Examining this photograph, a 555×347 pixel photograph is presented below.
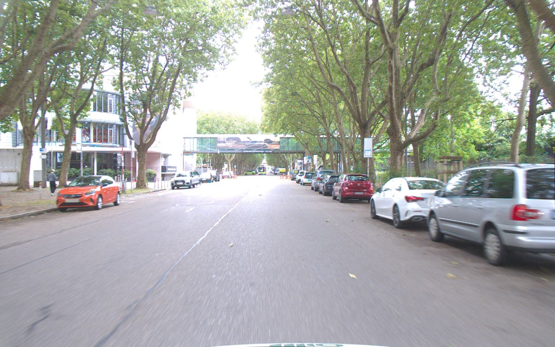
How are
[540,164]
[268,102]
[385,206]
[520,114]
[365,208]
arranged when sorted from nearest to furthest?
[540,164], [385,206], [365,208], [520,114], [268,102]

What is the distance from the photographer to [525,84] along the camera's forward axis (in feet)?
91.1

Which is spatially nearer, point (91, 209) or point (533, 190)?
point (533, 190)

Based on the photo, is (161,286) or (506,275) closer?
(161,286)

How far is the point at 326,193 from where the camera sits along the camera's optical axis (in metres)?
31.2

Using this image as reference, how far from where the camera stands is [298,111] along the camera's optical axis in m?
57.1

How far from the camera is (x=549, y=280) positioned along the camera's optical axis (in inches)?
274

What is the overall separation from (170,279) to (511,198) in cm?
568

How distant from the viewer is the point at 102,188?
20365mm

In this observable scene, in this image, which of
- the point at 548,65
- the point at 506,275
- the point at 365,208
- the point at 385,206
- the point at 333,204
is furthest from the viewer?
the point at 333,204

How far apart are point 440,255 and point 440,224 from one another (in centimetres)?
181

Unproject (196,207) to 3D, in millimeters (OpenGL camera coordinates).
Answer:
(-3833, -1552, -20818)

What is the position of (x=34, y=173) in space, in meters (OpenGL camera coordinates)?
(-22.63, -0.23, -42.65)

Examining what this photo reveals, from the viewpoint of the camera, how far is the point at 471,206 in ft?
29.9

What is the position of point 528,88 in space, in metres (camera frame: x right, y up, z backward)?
(14.67, 4.70, -27.81)

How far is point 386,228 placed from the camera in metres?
13.3

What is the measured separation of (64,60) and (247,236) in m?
27.8

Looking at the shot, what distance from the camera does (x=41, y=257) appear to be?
28.0ft

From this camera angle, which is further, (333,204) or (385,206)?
(333,204)

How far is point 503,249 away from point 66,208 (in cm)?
1792

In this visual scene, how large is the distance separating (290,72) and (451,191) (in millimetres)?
32524

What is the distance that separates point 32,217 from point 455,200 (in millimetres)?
15301

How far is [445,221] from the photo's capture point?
1035 centimetres
